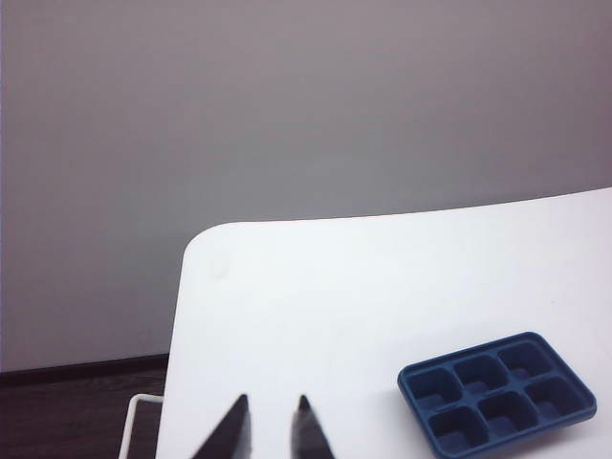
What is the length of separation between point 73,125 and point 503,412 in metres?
0.738

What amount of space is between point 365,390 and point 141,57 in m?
0.605

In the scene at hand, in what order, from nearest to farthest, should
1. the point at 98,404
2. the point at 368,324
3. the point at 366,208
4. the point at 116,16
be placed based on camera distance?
the point at 368,324 → the point at 116,16 → the point at 366,208 → the point at 98,404

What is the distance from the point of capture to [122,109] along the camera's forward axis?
2.340ft

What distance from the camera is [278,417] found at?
290 mm

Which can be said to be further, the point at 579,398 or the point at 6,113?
the point at 6,113

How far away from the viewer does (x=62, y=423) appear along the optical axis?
3.440 ft

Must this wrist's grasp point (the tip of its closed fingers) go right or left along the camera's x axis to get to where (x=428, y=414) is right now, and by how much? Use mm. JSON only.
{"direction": "right", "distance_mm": 81}

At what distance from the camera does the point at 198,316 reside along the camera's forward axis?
0.367 metres

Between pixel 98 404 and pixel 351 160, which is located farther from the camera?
pixel 98 404

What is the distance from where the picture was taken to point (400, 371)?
318mm

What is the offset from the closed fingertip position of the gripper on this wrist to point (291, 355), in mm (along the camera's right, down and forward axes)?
(-8, 58, 238)

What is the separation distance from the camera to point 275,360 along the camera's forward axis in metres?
0.329

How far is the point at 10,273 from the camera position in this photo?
899 millimetres

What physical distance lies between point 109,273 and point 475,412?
85.4cm

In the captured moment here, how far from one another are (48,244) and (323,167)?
565 mm

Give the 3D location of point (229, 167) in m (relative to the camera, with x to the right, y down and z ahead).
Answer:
(-0.156, -0.117, 0.805)

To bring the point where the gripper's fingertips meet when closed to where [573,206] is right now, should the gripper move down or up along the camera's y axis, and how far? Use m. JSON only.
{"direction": "up", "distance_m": 0.064}

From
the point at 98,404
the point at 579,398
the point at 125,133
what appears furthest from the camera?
the point at 98,404

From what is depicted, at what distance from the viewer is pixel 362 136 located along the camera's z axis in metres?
0.796

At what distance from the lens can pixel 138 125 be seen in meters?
0.734

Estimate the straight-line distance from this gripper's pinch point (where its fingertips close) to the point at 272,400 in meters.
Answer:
0.221

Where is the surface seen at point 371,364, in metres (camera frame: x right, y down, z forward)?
(0.043, 0.100, 0.322)

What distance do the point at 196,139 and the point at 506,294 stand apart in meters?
0.578

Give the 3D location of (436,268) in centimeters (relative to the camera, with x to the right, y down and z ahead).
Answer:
(11.4, 3.5, 40.4)

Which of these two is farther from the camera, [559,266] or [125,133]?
[125,133]

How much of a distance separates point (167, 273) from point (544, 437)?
2.707ft
